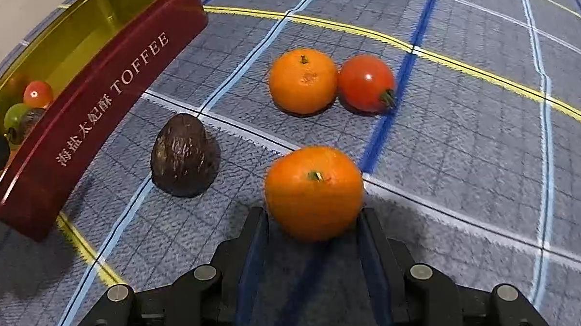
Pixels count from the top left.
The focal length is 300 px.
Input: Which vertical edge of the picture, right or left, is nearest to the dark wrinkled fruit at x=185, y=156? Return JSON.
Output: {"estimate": "left"}
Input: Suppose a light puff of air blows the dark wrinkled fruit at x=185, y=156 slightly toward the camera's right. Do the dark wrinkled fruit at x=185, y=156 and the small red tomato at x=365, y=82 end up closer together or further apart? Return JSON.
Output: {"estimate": "closer together"}
